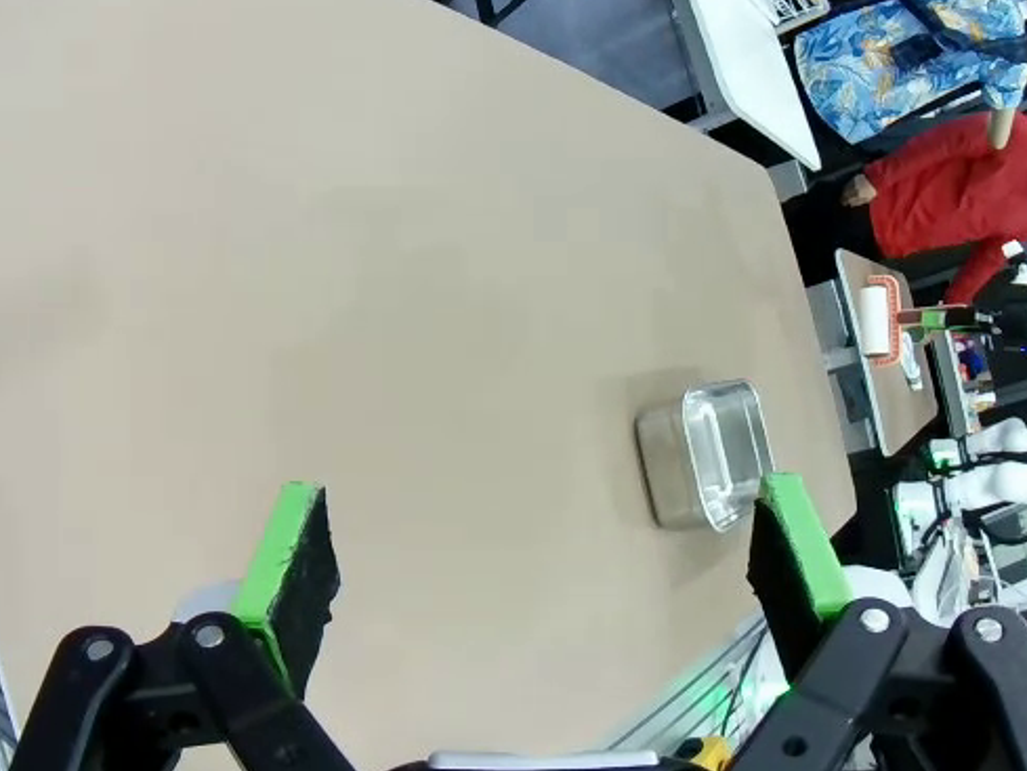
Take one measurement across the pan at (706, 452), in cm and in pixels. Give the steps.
Physical size ≈ 12.4 cm
Edge pixels: (690, 389), (721, 530)
Size in the image = √((721 − 690)² + (530 − 389)²) = 144 px
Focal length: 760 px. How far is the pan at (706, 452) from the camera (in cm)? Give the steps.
Depth = focal length × physical size / size in the image = 760 × 12.4 / 144 = 65.4 cm
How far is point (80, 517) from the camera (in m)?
0.278
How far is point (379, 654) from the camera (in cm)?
37.8
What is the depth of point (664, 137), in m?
0.907
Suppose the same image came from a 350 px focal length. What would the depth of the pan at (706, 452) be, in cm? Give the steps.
Depth = focal length × physical size / size in the image = 350 × 12.4 / 144 = 30.1 cm
